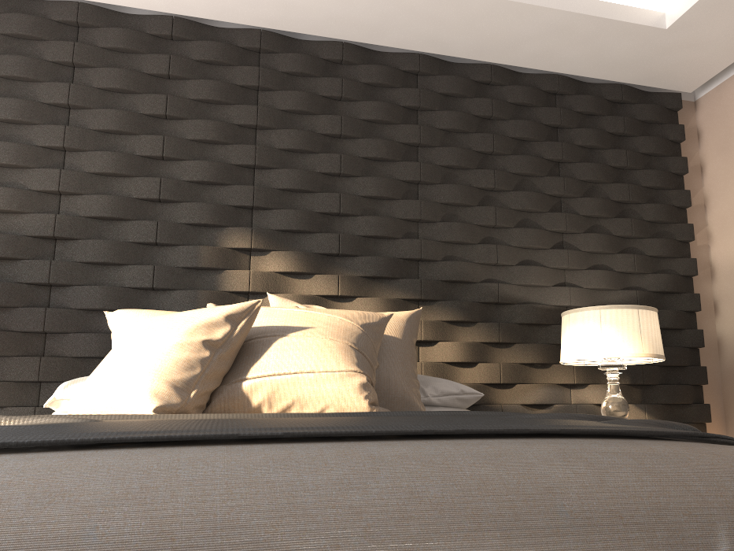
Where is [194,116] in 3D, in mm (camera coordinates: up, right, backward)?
(733, -788, -3291)

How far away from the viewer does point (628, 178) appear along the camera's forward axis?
3.75 meters

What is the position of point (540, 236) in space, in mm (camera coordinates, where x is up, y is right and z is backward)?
(202, 896, -3515)

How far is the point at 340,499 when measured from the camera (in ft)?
3.27

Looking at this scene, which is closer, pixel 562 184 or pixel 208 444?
pixel 208 444

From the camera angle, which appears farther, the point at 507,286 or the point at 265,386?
the point at 507,286

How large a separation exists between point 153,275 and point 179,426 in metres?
1.93

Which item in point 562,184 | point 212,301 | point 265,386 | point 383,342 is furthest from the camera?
point 562,184

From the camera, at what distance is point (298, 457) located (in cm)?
109

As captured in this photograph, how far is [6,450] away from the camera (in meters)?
1.16

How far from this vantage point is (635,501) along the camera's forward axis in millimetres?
1071

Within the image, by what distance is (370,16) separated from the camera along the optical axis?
3291 mm

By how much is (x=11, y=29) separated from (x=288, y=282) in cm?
162

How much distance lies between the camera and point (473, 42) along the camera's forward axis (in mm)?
3466

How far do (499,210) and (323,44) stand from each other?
1.21m

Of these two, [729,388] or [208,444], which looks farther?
[729,388]

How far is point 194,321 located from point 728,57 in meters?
3.10

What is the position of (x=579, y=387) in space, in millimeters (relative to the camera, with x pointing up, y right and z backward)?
(-570, 1078, -3433)

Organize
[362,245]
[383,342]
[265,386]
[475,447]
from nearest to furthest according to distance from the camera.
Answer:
[475,447]
[265,386]
[383,342]
[362,245]

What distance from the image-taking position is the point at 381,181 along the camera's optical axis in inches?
133

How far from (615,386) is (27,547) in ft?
8.54

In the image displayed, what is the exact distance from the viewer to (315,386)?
6.81 feet

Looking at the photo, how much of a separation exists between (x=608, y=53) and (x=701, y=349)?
66.6 inches
